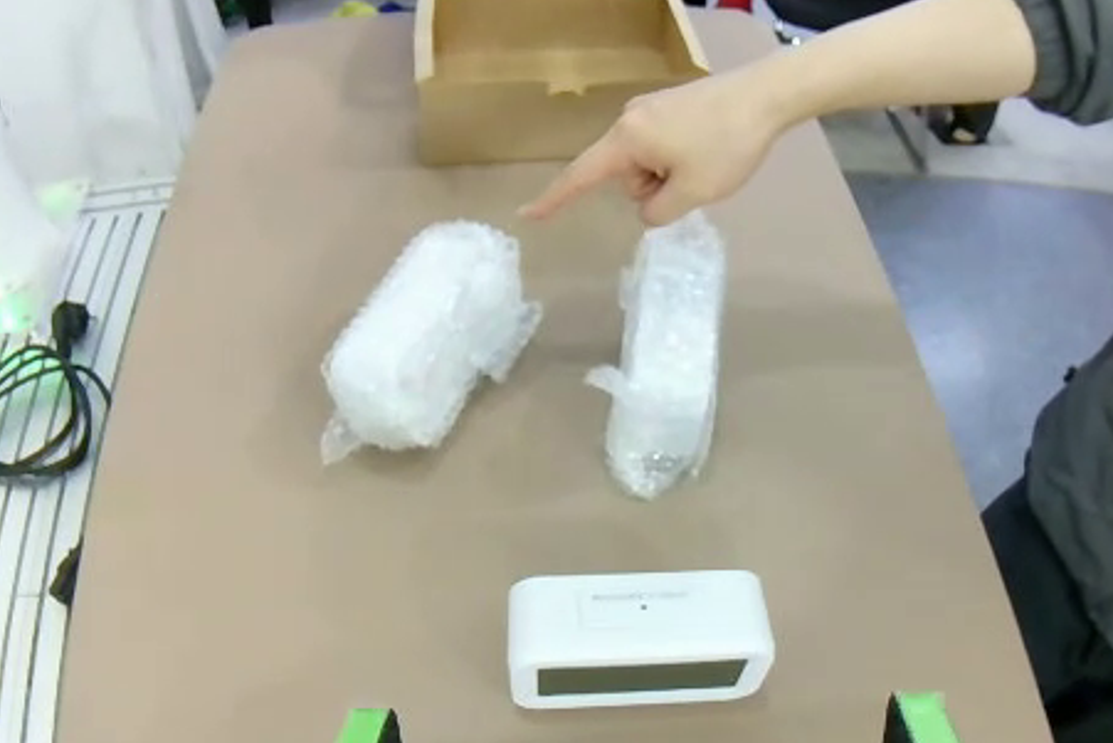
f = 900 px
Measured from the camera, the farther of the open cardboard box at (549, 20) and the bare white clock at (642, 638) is the open cardboard box.
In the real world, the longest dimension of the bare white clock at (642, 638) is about 5.2 inches.
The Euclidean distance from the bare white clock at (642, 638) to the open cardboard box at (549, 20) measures 26.0 inches.
